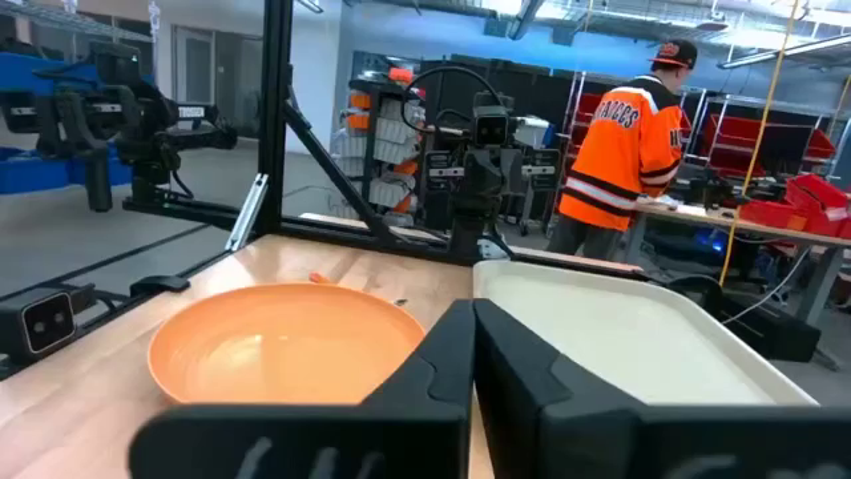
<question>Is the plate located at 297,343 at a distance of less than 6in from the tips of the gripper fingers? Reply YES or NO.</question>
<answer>NO</answer>
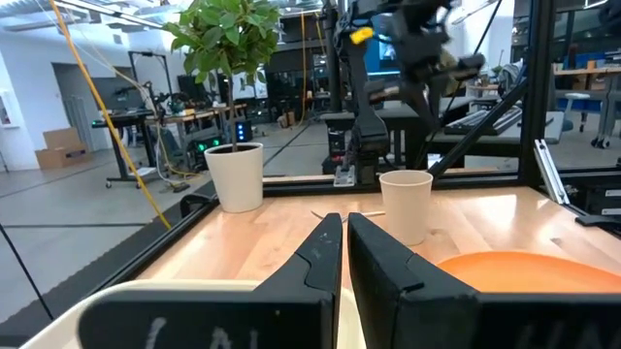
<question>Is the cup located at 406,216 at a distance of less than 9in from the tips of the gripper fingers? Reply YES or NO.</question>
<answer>NO</answer>
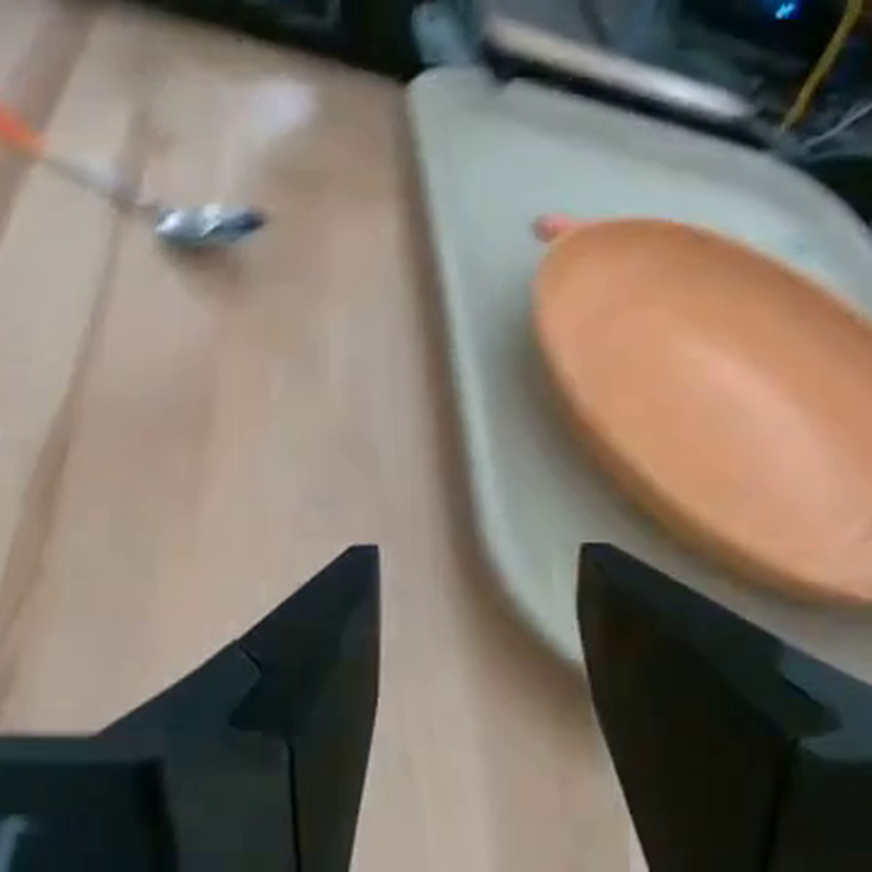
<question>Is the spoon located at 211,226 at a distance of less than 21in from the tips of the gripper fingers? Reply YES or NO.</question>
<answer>YES</answer>
